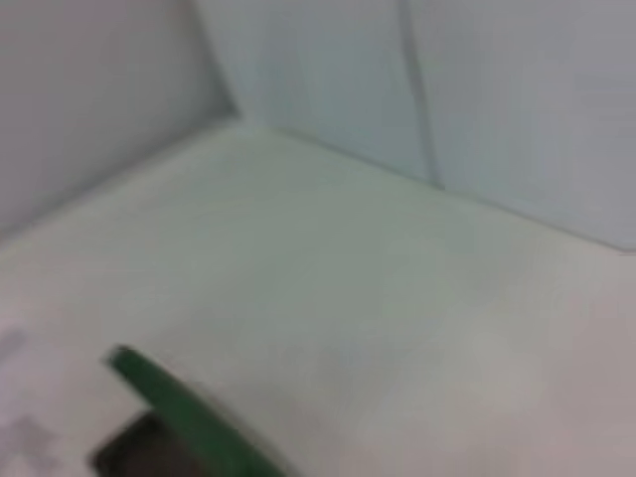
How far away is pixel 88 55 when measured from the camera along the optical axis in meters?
0.775

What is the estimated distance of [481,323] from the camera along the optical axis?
471 mm

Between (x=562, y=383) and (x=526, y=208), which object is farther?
(x=526, y=208)

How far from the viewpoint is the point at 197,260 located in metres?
0.675

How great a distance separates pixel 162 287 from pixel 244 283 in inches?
4.13

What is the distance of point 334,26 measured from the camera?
0.644 m

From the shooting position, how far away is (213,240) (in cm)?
70.1

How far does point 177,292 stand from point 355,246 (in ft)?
0.643

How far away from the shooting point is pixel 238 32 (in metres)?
0.827

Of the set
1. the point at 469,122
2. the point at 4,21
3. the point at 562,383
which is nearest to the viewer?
the point at 562,383

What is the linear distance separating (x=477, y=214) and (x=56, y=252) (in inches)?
21.31

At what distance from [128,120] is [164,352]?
0.405 meters

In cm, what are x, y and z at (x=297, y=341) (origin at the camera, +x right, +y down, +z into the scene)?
(-2.3, 8.7, 51.4)

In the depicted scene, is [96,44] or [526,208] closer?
[526,208]

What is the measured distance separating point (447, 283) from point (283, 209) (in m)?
0.256

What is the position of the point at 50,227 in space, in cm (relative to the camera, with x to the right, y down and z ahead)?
(-37.4, -1.8, 82.7)

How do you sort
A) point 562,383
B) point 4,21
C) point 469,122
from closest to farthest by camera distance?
point 562,383
point 469,122
point 4,21

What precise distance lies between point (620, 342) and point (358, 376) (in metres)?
0.190

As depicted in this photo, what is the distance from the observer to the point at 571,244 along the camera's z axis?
516mm

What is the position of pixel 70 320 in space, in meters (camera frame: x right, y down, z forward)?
(-0.273, 0.086, 0.651)

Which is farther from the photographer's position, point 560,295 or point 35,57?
point 35,57

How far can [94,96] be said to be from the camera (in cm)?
79.9

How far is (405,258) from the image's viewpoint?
558 mm
